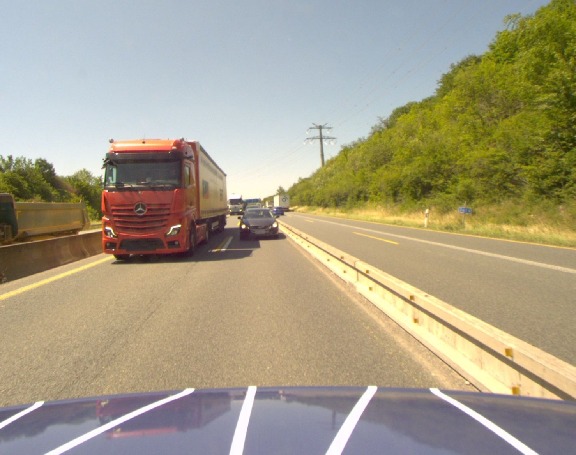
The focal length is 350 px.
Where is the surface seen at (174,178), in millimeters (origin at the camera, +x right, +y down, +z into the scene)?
(-3693, -1574, 10930)

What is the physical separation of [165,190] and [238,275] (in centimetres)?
343

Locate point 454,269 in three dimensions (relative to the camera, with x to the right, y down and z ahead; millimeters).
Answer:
(3798, 950, 8793)

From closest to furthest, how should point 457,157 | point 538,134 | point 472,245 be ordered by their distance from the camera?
1. point 472,245
2. point 538,134
3. point 457,157

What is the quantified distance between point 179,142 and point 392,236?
10604 millimetres

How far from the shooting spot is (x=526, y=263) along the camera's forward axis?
30.9 ft

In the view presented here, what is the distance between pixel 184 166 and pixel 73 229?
935 cm

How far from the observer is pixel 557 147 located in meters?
16.3

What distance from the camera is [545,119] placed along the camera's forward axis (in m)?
17.1

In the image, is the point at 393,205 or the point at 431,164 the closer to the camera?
the point at 431,164

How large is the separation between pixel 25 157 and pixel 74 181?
11.2 meters

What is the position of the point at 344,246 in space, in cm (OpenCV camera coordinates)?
(198, 68, 1333)

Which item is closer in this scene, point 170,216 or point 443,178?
point 170,216

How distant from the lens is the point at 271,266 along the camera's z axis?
9.76 m

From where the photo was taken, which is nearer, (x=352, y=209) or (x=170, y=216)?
(x=170, y=216)

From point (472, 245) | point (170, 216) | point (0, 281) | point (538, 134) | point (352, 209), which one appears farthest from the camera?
point (352, 209)

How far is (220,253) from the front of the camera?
41.4ft

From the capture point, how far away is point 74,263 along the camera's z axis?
35.7 ft

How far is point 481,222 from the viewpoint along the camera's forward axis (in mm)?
18912

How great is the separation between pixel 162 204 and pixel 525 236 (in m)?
12.9

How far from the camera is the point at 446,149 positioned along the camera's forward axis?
24971 millimetres

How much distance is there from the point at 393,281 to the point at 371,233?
11.3 meters

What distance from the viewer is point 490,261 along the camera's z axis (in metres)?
9.82
